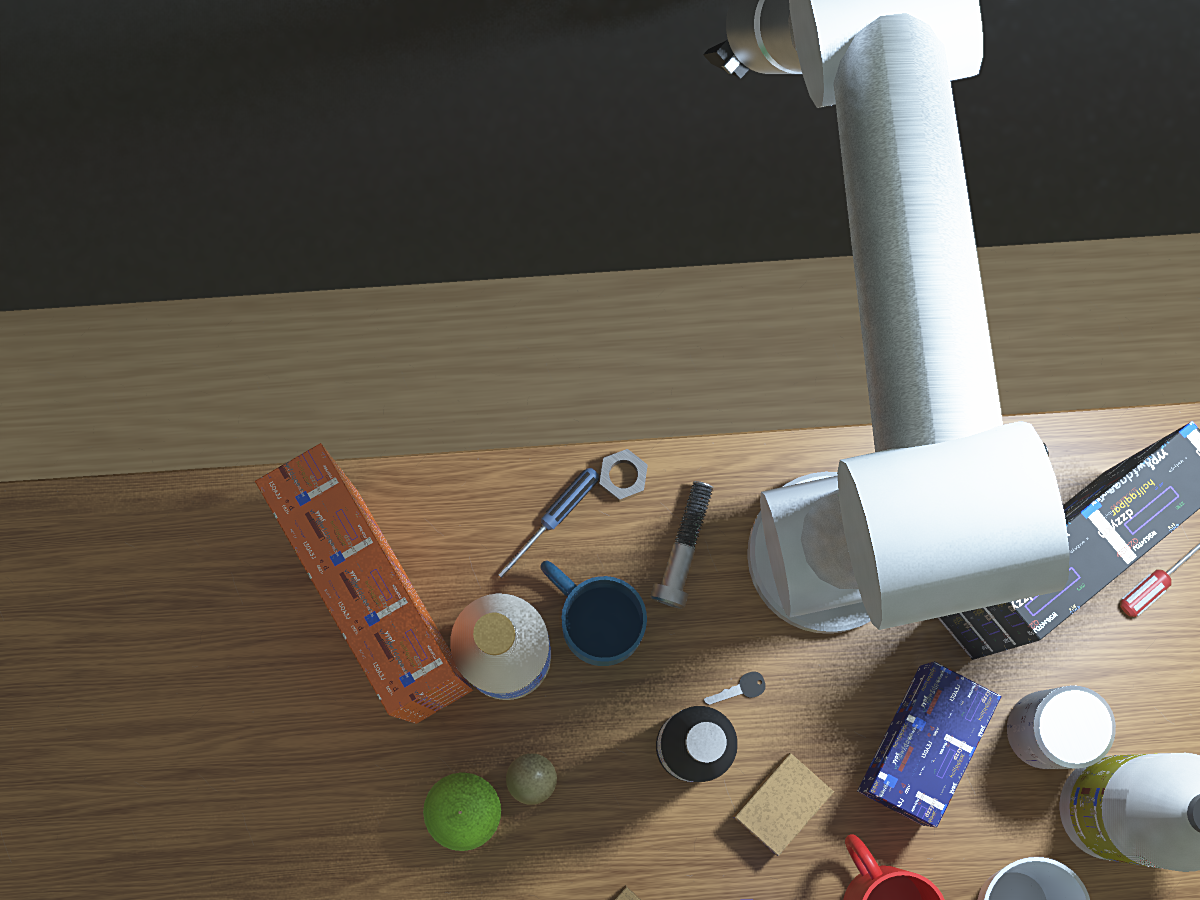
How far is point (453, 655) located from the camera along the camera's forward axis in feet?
5.68

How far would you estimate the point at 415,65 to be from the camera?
2024 mm

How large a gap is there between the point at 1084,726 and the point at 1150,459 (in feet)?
0.83

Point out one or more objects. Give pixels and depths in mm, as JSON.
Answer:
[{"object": "key", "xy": [743, 687], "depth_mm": 1914}, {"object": "box", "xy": [1097, 541], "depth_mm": 1651}]

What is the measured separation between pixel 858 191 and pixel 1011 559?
0.965 ft

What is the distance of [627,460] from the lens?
75.79 inches

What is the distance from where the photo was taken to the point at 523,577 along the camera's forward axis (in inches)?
75.95

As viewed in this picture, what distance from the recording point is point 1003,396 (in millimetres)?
2894

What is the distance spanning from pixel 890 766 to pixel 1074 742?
14.9 cm

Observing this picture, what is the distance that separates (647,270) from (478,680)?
1.27m

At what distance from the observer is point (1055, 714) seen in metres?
1.79

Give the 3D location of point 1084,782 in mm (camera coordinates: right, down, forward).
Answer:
(396, 272, 1836)

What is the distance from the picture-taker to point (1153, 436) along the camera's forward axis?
6.405 ft

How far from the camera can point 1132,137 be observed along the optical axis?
243.7 centimetres

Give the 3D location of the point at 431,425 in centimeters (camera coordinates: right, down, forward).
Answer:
(-21.6, -3.1, 288.1)

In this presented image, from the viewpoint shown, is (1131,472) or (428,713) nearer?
(1131,472)

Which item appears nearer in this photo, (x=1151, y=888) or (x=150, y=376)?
(x=1151, y=888)

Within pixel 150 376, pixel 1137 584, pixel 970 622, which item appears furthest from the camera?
pixel 150 376
